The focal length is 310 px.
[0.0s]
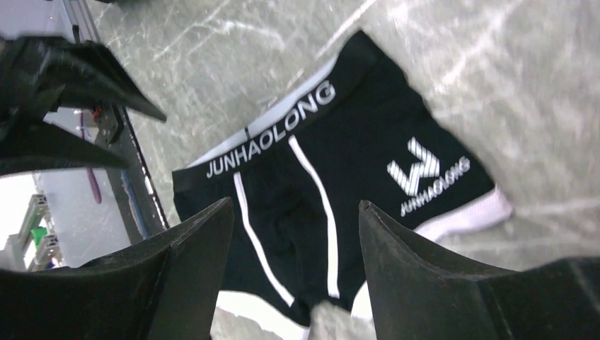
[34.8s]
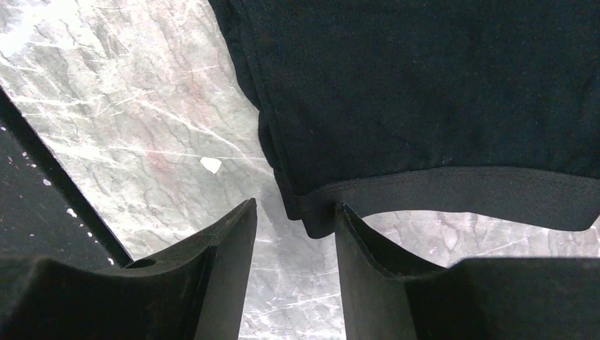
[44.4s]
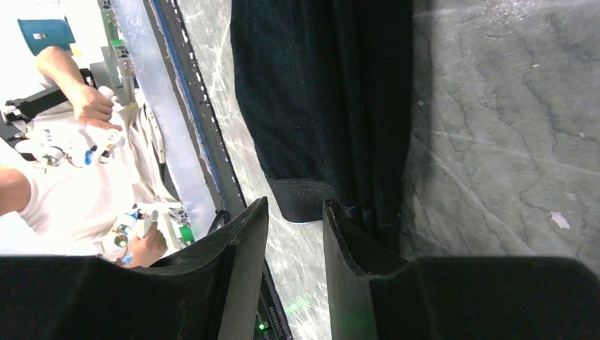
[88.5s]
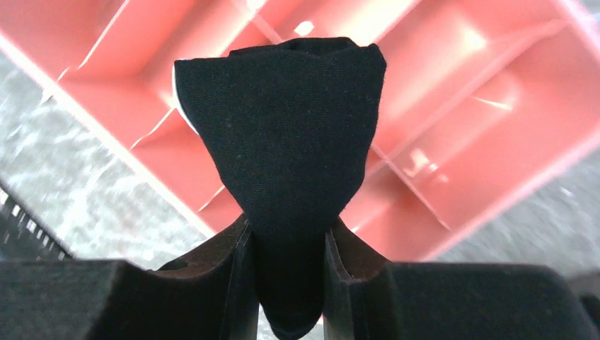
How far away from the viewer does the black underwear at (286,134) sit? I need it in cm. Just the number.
9.3
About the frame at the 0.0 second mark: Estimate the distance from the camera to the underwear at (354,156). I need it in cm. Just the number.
25.7
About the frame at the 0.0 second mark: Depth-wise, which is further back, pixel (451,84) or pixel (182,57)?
pixel (182,57)
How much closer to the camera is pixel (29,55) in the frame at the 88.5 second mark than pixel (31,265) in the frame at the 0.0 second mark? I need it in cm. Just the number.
69.2
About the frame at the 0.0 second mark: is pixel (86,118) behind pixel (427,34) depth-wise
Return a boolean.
True
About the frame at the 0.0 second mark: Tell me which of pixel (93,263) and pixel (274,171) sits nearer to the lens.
pixel (93,263)
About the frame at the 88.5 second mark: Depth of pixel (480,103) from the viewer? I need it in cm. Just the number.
24.3
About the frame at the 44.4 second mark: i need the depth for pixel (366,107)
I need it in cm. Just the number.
10.4
